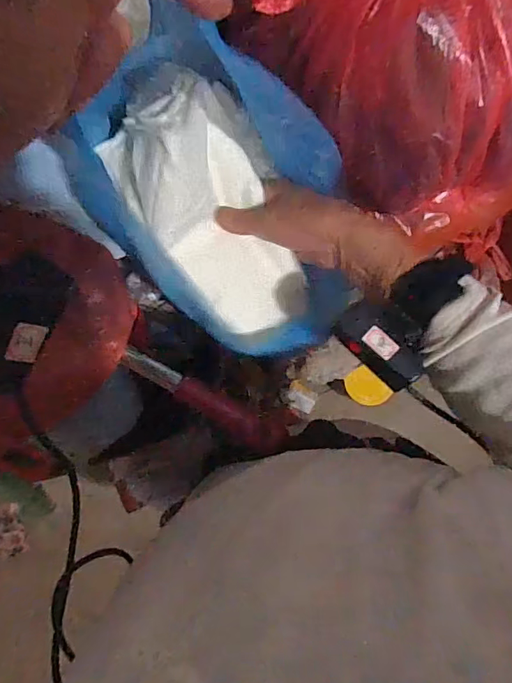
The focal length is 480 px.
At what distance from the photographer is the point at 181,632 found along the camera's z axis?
21.2 centimetres

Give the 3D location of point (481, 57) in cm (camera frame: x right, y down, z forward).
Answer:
(15.4, -19.4, 32.7)

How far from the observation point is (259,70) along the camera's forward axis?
0.368 metres

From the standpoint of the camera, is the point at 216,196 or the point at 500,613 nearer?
the point at 500,613

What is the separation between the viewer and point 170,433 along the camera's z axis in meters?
0.427

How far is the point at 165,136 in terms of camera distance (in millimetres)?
326

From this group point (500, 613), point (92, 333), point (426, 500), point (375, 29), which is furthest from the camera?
point (92, 333)

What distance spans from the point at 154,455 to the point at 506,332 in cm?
29.6

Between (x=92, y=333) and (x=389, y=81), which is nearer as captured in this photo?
(x=389, y=81)

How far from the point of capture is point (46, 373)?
1.198 ft

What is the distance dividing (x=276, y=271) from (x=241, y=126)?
12.8 centimetres

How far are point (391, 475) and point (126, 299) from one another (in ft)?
0.870

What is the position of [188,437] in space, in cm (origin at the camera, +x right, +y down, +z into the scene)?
(-6.0, 8.6, 42.7)

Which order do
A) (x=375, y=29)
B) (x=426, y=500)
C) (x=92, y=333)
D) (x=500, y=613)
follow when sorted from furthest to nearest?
(x=92, y=333) → (x=375, y=29) → (x=426, y=500) → (x=500, y=613)

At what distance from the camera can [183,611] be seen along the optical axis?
223 mm

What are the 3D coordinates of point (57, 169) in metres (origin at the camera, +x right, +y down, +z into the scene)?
(-0.150, -0.130, 0.362)

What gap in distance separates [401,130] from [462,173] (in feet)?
0.254

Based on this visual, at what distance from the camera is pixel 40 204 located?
36.2cm

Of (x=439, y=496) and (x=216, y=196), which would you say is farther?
(x=216, y=196)

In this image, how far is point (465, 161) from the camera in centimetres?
39.5

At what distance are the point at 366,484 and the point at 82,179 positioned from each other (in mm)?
310

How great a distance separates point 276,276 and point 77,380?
7.74 inches

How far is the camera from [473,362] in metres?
0.337
